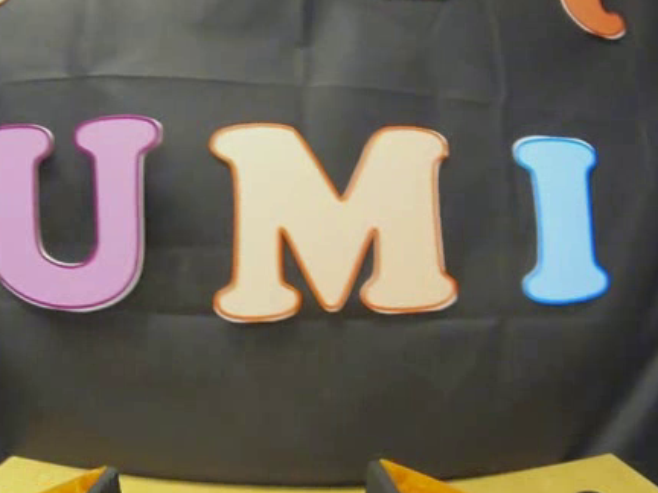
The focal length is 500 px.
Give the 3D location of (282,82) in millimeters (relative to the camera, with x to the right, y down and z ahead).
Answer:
(-60, -270, 671)

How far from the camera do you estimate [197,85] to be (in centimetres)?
64.8

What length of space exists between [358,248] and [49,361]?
0.495 m

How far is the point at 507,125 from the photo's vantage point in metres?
0.717

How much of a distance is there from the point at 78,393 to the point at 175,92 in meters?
0.535

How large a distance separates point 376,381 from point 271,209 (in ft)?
1.052

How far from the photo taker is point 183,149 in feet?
2.039

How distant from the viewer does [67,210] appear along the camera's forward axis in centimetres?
60.7

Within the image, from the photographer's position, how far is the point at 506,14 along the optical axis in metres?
0.725

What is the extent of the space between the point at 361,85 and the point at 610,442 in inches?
34.11

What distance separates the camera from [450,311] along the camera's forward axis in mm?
694

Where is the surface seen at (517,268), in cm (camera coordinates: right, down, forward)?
(28.9, 3.5, 70.5)

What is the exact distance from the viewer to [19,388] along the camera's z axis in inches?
24.49

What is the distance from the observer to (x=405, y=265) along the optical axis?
680mm

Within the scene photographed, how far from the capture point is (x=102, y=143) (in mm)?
591

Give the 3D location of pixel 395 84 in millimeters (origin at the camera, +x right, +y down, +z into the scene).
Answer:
(107, -275, 695)

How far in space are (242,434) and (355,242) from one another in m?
0.365

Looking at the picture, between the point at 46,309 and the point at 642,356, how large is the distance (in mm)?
1022
